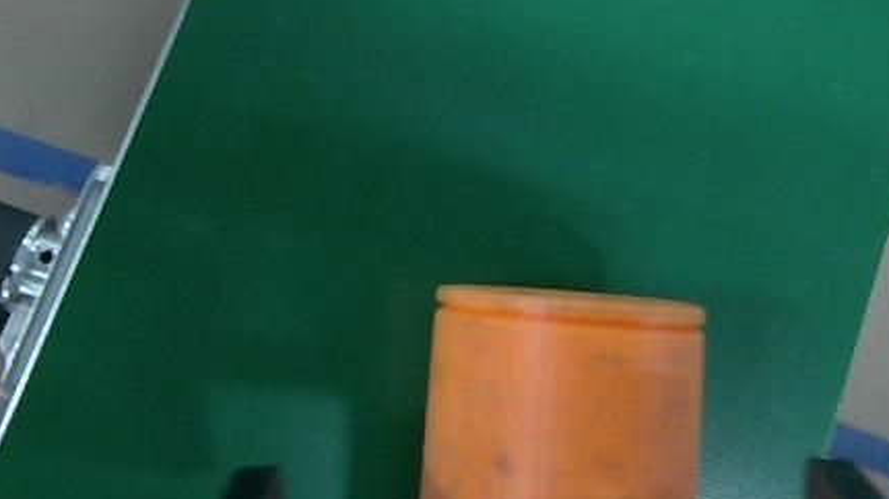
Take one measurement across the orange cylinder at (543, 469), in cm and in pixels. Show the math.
True size ≈ 4.5 cm
Edges: (423, 462), (693, 479)
Size in the image = √((693 - 423)² + (479 - 462)²) = 271 px
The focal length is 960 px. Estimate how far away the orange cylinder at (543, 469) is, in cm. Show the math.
Depth = focal length · true size / size in the image = 960 · 4.5 / 271 = 15.9 cm
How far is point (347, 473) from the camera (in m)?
0.172
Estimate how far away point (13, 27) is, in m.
0.233
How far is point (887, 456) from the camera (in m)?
0.276
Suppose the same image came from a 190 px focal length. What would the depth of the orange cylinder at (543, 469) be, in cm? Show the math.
Depth = focal length · true size / size in the image = 190 · 4.5 / 271 = 3.2 cm
